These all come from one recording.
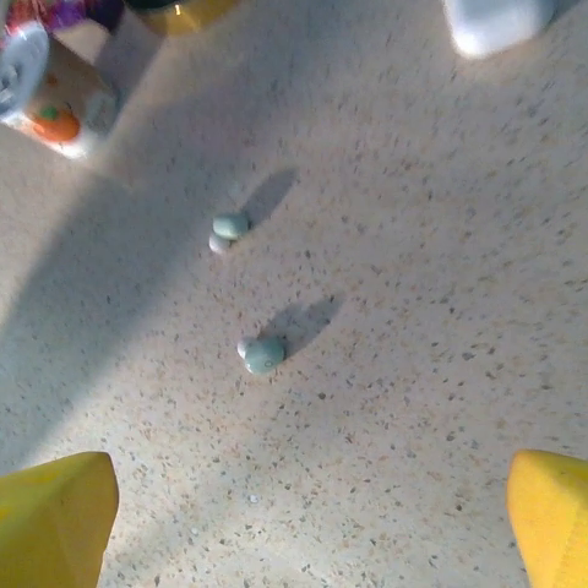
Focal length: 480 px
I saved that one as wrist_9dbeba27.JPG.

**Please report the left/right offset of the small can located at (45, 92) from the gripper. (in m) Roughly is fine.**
left by 0.18

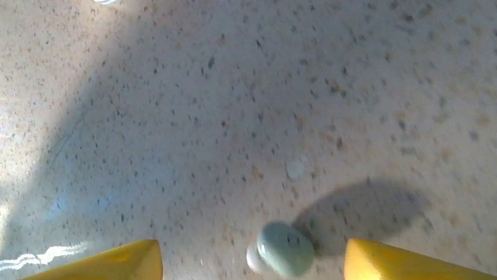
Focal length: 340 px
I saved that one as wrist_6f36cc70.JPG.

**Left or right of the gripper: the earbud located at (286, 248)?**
right

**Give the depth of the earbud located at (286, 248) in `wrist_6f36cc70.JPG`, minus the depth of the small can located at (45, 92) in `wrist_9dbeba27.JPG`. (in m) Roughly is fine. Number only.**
-0.22

